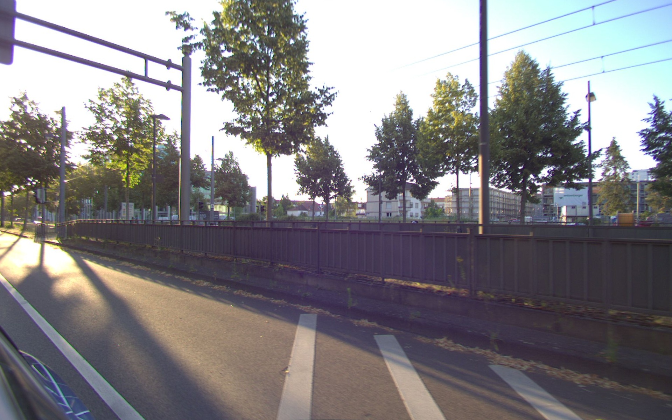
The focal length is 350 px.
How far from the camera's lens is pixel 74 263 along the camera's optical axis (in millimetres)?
11645

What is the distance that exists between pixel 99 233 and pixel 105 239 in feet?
3.32

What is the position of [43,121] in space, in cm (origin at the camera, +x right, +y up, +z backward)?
(-2223, 655, -2702)

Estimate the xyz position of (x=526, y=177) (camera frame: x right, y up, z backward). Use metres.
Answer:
(14.21, 2.21, -25.36)

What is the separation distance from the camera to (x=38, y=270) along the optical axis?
33.6ft

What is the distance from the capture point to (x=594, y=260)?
148 inches

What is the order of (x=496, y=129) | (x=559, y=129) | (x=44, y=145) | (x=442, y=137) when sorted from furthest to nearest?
1. (x=44, y=145)
2. (x=559, y=129)
3. (x=442, y=137)
4. (x=496, y=129)

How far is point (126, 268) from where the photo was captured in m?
10.2

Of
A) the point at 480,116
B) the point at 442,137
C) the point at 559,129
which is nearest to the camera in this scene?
the point at 480,116

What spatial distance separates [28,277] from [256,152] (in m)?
6.62

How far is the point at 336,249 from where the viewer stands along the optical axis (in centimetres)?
624

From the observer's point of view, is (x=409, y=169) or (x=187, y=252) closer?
(x=187, y=252)

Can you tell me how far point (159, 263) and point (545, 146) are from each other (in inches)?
933

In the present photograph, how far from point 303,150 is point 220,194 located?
44162mm

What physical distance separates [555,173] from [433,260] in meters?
23.8

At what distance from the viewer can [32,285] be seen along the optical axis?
7.74 metres

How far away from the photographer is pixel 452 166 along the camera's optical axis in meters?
17.5

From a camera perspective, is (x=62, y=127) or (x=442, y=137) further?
(x=62, y=127)

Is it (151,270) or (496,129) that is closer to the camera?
(151,270)

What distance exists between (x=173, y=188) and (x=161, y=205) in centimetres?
3071

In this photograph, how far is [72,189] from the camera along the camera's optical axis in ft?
202

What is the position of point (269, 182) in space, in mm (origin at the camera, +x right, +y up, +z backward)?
(-1465, 624, -8380)

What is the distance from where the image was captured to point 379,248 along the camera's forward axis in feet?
18.4
